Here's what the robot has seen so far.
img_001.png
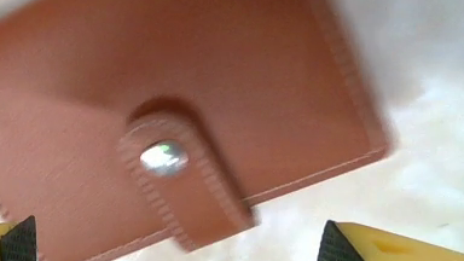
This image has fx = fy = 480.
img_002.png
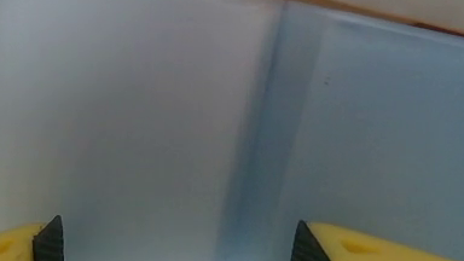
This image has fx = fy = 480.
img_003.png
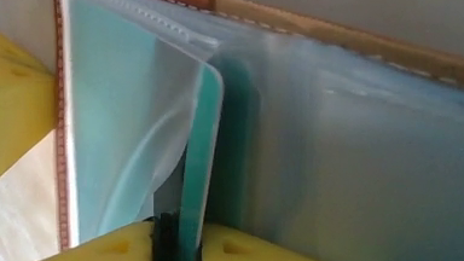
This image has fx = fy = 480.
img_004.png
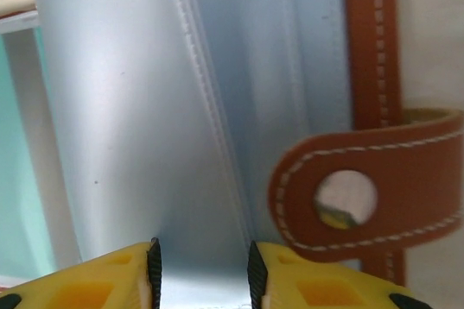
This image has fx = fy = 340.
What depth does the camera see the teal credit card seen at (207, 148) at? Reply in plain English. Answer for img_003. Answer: From the look of it, the teal credit card seen at (207, 148) is 87 mm from the camera.
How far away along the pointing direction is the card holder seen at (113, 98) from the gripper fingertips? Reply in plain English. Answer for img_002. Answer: The card holder seen at (113, 98) lies ahead of the gripper tips, along the gripper axis, by 27 mm.
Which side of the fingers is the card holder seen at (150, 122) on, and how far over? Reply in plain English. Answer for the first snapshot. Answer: The off-center distance of the card holder seen at (150, 122) from the gripper centerline is 6 mm left.
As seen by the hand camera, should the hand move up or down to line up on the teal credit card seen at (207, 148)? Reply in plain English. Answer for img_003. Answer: Pointing the TCP at the teal credit card seen at (207, 148) means moving it in the image up.
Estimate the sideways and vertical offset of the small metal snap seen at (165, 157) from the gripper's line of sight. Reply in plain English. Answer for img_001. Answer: The lateral and vertical move bringing the gripper in line with the small metal snap seen at (165, 157) is 3 mm left and 1 mm up.
